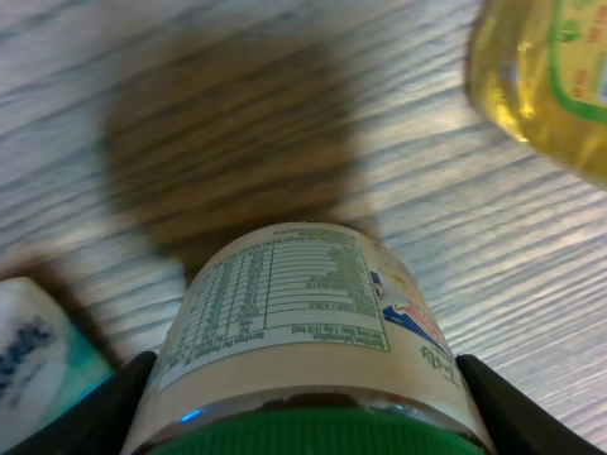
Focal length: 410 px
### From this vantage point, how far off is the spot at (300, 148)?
11.0 cm

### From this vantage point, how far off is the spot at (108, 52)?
9.4 cm

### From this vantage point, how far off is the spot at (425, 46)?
10.4 cm

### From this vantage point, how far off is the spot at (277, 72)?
10.2 cm

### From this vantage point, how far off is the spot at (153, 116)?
10.1 cm

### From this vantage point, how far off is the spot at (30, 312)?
10.3 cm

